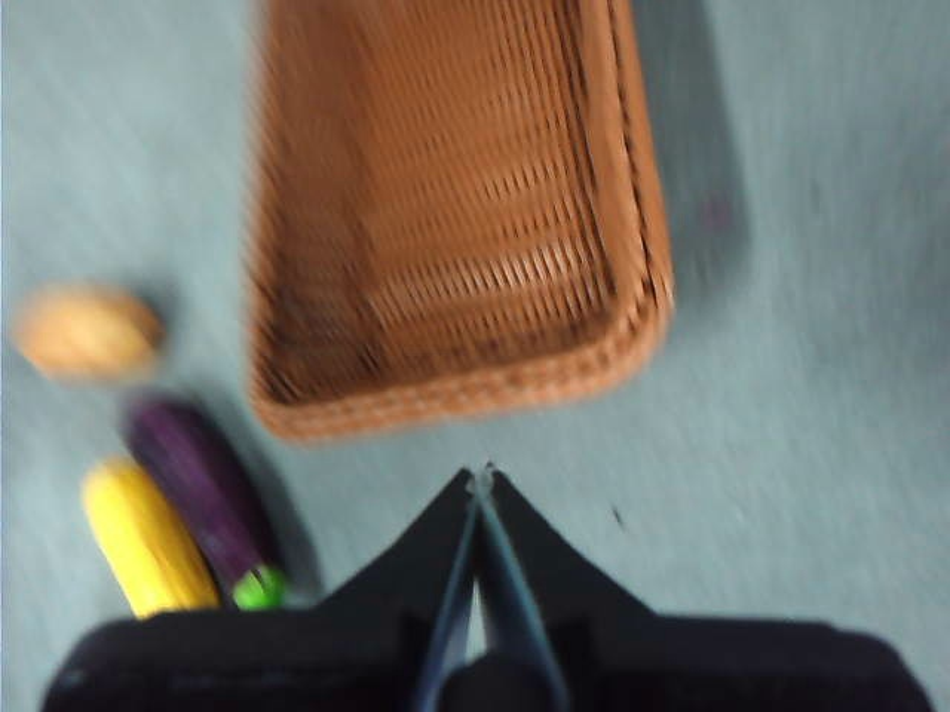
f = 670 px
> Going to the purple eggplant at pixel (172, 441) and then back again, does the gripper move leftward first, in the camera's view?
Yes.
> If the gripper must move away from the purple eggplant at pixel (172, 441), should it shift right or left in this view?
Right.
